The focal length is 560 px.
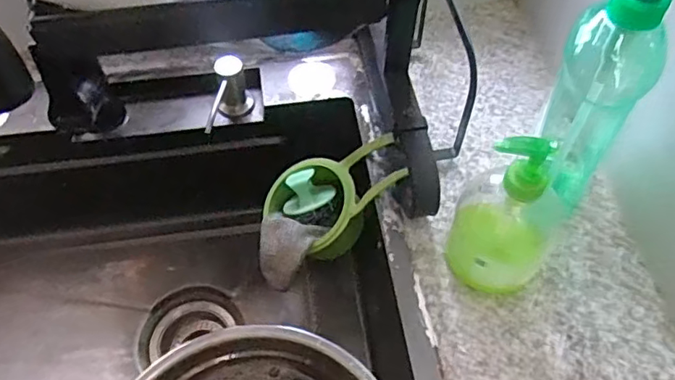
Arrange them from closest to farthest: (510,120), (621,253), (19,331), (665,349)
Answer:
(665,349), (621,253), (510,120), (19,331)

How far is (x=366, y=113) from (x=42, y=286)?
47.0 cm

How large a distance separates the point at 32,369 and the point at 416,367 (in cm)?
47.7

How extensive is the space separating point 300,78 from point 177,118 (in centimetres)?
15.1

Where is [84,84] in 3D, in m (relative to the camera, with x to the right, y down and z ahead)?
(-0.259, -0.108, 0.571)

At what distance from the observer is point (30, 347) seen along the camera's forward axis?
2.238 feet

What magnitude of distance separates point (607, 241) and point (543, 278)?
0.08m

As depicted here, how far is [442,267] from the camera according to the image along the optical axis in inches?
20.31

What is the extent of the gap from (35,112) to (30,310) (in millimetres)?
260

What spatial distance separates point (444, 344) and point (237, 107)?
0.35m

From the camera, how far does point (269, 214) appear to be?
62.4 cm

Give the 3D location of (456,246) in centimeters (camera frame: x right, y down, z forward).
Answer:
(10.8, 5.1, 50.7)

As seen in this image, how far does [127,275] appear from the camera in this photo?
0.74 meters

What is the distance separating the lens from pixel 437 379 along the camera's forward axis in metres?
0.46

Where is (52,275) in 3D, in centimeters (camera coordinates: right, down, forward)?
(-36.9, 11.0, 72.4)

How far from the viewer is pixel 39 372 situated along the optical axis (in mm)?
665

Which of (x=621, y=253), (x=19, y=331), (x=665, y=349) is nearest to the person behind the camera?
(x=665, y=349)

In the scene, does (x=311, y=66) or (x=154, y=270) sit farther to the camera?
(x=154, y=270)

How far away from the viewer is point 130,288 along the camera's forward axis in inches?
28.74

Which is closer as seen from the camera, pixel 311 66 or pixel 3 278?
pixel 311 66

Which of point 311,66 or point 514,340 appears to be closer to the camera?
point 514,340

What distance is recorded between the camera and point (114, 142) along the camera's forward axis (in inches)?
25.05

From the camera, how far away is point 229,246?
0.75 meters
